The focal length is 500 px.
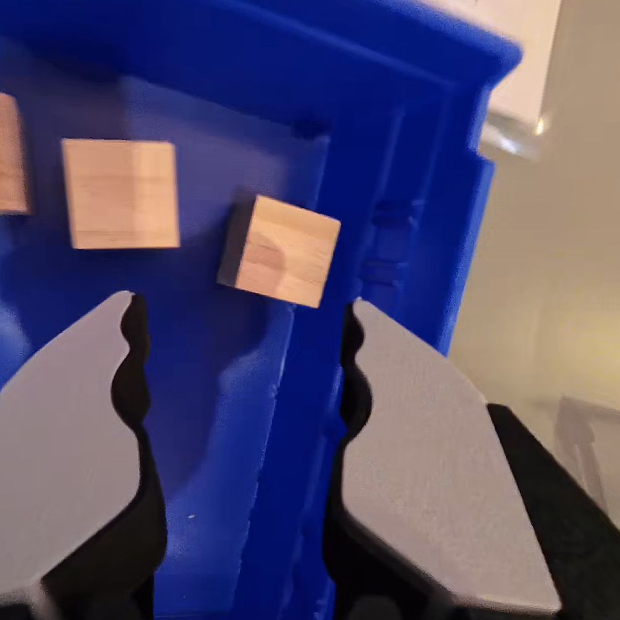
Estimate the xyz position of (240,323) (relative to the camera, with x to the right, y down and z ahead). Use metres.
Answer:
(-0.037, 0.008, 0.249)

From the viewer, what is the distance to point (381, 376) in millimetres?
99

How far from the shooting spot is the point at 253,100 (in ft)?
0.726

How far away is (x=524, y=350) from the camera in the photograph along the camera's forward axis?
1.127ft

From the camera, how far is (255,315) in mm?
251

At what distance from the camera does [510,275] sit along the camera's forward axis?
325mm

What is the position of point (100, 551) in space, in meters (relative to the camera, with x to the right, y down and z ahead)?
(-0.028, 0.032, 0.060)

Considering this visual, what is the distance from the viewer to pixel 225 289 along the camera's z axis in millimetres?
244

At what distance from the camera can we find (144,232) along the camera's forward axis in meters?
0.186

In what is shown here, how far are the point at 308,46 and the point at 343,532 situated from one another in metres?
0.158

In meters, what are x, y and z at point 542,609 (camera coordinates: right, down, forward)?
(0.027, 0.036, 0.062)

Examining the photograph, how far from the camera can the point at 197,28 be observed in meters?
0.170

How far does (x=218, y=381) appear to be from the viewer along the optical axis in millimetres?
248
